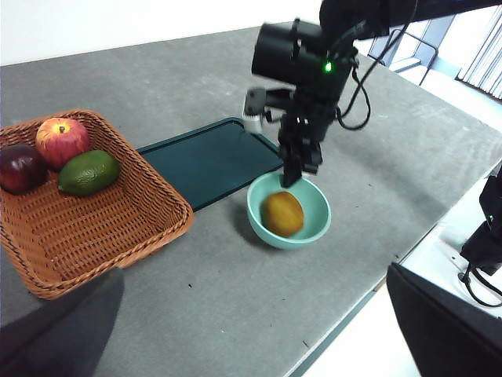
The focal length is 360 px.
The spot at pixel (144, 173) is 2 inches above the tabletop.
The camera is 16 inches above the tabletop.
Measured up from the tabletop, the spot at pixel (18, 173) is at 2 inches.
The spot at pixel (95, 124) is 2 inches above the tabletop.
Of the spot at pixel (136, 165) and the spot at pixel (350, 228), the spot at pixel (136, 165) is higher.
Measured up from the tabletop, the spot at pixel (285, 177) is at 3 inches.
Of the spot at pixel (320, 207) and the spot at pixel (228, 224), the spot at pixel (228, 224) is lower.
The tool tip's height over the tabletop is 12 inches.
